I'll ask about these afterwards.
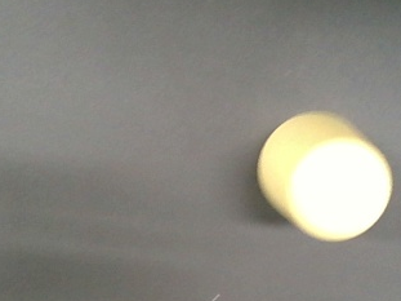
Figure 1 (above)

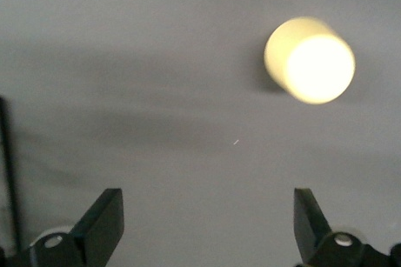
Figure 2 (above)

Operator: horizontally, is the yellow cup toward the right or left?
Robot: right
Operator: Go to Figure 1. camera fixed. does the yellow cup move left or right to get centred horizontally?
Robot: left
